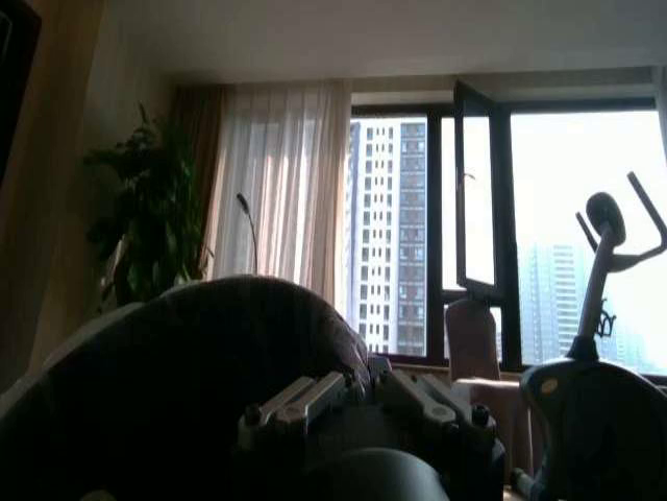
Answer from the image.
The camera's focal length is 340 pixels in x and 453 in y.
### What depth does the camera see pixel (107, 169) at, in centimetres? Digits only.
241

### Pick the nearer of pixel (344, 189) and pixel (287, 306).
pixel (287, 306)

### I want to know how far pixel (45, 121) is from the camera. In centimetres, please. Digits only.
222

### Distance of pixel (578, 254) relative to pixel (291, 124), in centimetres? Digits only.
253

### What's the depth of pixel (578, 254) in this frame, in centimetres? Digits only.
265

